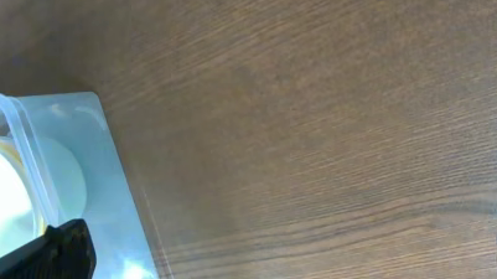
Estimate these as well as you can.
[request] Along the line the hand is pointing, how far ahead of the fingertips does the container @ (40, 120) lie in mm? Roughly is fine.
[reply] 205 mm
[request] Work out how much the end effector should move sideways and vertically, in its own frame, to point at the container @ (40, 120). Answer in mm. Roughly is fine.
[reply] left: 196 mm and down: 79 mm
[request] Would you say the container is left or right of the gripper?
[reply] left
